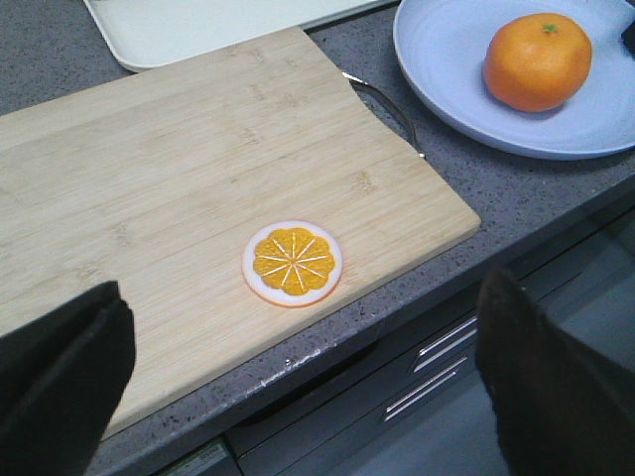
Query: which one is more distant the point at <591, 319> or the point at <273, 150>
Result: The point at <591, 319>.
Query: The point at <156, 356> closer than the point at <306, 201>? Reply YES or NO.
Result: YES.
Query: At what distance from the camera does the point at <40, 74> appear?
Result: Approx. 39.7cm.
Query: between the point at <501, 46> and the point at <165, 438> which is further from camera
Result: The point at <501, 46>.
Query: Straight-line distance, the point at <501, 46> to the point at <591, 319>?
Result: Approx. 104.8cm.
